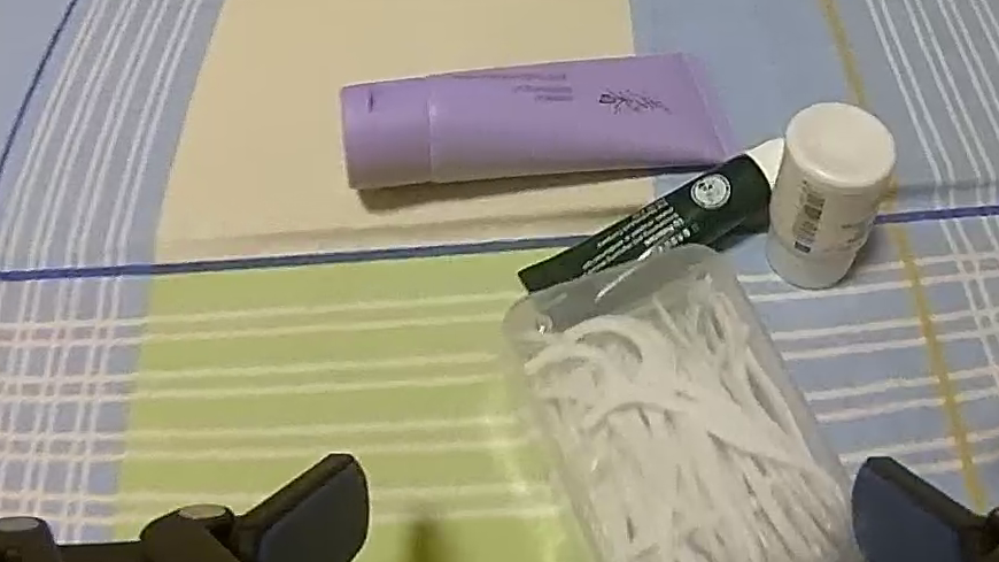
Prompt: If the image were flipped left-to-right, on which side of the small white bottle at 835,172 would the purple tube be, left or right?
Response: right

Prompt: If you extend the line from the small white bottle at 835,172 through the purple tube beyond the purple tube, does it keep heading right or left horizontally?
Response: left

